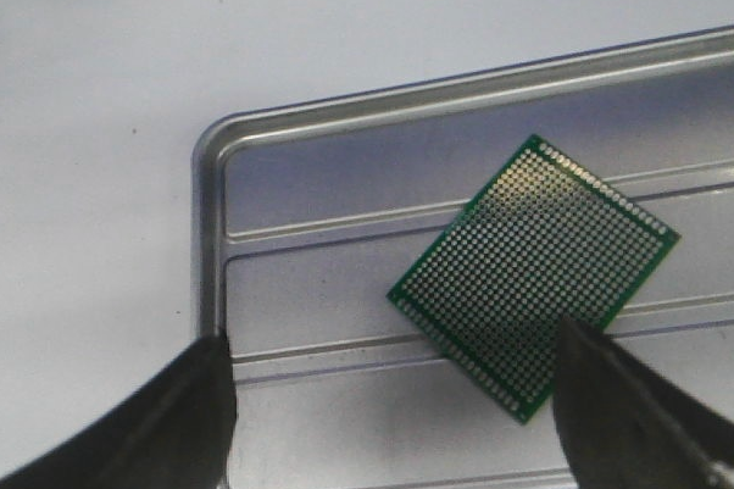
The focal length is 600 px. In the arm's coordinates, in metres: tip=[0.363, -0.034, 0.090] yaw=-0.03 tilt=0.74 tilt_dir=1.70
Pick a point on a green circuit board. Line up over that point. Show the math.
Green circuit board: pixel (532, 273)
Going straight down, the gripper lands at: (435, 402)
Error right in the image ≈ 0.035 m
Error up in the image ≈ 0.040 m
Image right, in the arm's axes = (cos(yaw), sin(yaw)) = (cos(-0.03), sin(-0.03)) = (1.000, -0.030)
Image up, in the arm's axes = (-sin(yaw), cos(yaw)) = (0.030, 1.000)
Move = error right × image right + error up × image up = 0.035 × (1.000, -0.030) + 0.040 × (0.030, 1.000) = (0.036, 0.039) m
Goal = tip + move = (0.363, -0.034) + (0.036, 0.039) = (0.399, 0.005) m
Distance to move = √(0.036² + 0.039²) = 0.053 m
Lined up already (within 0.02 m)? 0.053 ≥ 0.02, so no
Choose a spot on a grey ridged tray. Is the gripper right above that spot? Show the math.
Grey ridged tray: pixel (313, 124)
Going straight down, the gripper lands at: (435, 402)
Error right in the image ≈ -0.042 m
Error up in the image ≈ 0.105 m
Image right, in the arm's axes = (cos(yaw), sin(yaw)) = (cos(-0.03), sin(-0.03)) = (1.000, -0.030)
Image up, in the arm's axes = (-sin(yaw), cos(yaw)) = (0.030, 1.000)
Move = error right × image right + error up × image up = -0.042 × (1.000, -0.030) + 0.105 × (0.030, 1.000) = (-0.039, 0.106) m
Goal = tip + move = (0.363, -0.034) + (-0.039, 0.106) = (0.324, 0.072) m
Distance to move = √((-0.039)² + 0.106²) = 0.113 m
Lined up (within 0.02 m)? 0.113 ≥ 0.02, so no
